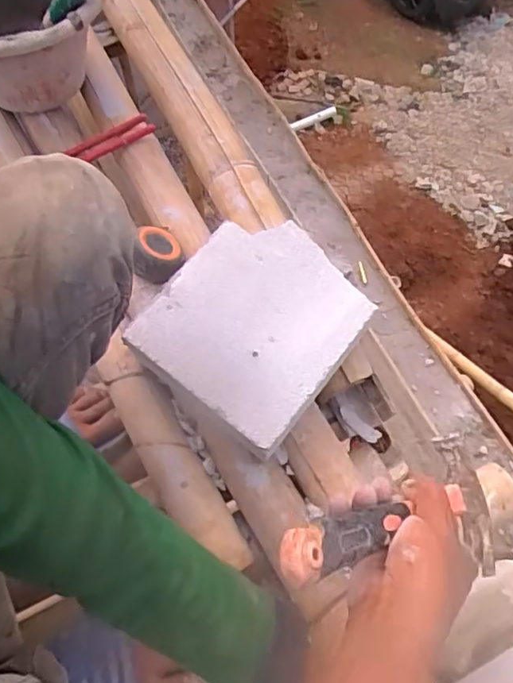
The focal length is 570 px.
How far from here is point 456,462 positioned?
536 mm

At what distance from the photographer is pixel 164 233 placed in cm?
71.1

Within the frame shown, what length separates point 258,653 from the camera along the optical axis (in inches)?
16.91

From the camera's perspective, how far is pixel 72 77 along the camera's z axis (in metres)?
0.797

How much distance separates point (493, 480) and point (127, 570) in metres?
0.474

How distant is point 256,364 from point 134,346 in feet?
0.428

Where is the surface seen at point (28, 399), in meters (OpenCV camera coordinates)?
(-0.155, 0.039, 0.384)

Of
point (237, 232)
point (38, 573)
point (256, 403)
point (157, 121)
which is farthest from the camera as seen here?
point (157, 121)

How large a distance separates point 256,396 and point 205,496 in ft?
0.437

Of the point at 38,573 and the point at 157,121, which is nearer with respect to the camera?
the point at 38,573

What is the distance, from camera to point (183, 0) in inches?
68.01

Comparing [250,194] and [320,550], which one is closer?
[320,550]

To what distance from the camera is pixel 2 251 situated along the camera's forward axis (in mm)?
325

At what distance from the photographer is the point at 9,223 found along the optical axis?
1.071ft

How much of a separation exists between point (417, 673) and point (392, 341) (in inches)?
42.00

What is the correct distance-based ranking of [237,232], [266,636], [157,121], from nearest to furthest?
[266,636] → [237,232] → [157,121]

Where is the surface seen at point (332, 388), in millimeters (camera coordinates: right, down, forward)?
(88, 54, 688)

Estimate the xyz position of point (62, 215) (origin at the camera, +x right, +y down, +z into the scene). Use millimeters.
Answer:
(-116, -75, 331)

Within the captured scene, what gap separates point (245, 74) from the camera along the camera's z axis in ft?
5.457

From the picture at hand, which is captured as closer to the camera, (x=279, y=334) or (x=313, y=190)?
(x=279, y=334)

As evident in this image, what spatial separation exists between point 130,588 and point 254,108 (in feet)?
4.770

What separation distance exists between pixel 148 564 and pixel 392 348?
1042mm

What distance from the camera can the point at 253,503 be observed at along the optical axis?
630 mm
